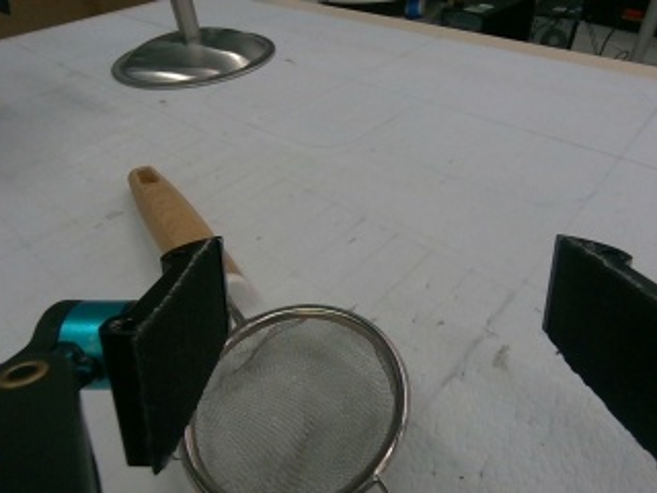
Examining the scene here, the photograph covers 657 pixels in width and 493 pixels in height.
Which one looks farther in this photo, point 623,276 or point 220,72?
point 220,72

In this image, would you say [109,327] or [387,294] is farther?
[387,294]

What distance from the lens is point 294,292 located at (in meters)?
0.185

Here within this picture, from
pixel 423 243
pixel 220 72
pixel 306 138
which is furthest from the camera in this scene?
pixel 220 72

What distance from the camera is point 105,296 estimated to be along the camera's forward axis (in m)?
0.191

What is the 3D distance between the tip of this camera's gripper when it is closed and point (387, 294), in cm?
7.1

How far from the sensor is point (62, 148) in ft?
0.976

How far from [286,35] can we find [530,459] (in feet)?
1.436

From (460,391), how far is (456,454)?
0.021 meters

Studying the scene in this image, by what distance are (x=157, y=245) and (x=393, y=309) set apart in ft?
0.350

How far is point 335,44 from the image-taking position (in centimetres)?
42.6

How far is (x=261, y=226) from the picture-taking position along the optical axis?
220mm

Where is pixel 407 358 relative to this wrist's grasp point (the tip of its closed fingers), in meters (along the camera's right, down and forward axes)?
(0.016, 0.033, 0.046)

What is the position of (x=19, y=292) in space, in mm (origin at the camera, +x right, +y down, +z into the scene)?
(-135, 20, 197)

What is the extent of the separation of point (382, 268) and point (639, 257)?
0.110 metres

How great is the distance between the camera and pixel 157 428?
0.066m

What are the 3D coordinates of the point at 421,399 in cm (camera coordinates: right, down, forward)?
(3.1, 5.0, 14.6)

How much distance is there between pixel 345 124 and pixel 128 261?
16.3cm

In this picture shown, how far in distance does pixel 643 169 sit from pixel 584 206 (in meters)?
0.054

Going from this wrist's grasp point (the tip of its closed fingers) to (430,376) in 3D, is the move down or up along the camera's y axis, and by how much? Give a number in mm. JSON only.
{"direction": "down", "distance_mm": 38}

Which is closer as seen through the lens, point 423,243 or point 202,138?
point 423,243

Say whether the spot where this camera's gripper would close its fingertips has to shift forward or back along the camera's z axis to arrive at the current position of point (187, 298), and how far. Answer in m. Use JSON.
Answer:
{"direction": "back", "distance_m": 0.035}

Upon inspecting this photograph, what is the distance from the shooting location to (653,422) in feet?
0.229

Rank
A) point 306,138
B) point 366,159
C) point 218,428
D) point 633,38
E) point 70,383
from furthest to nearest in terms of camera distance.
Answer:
point 633,38, point 306,138, point 366,159, point 218,428, point 70,383

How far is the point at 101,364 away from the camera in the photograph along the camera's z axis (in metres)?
0.068

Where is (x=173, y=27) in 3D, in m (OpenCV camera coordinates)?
(-0.172, -0.243, 0.498)

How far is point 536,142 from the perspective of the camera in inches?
10.40
